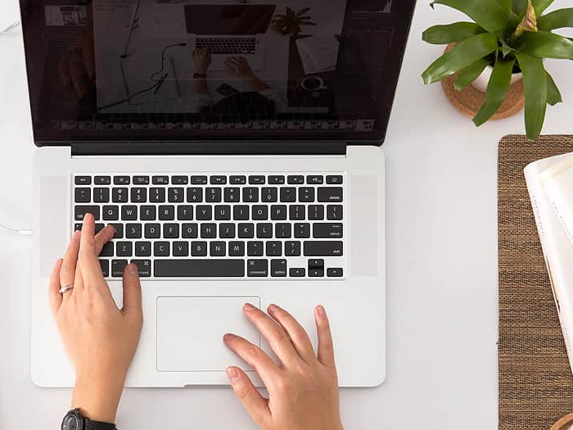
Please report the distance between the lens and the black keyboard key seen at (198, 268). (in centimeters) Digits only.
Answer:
100.9
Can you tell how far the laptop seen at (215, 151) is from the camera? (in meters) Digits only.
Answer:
1.026
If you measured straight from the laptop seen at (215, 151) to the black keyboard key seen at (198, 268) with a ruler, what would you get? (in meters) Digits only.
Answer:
0.120
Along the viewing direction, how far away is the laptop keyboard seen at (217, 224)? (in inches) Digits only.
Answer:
39.9
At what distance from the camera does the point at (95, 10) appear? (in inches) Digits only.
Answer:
36.0
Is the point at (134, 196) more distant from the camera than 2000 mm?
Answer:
no
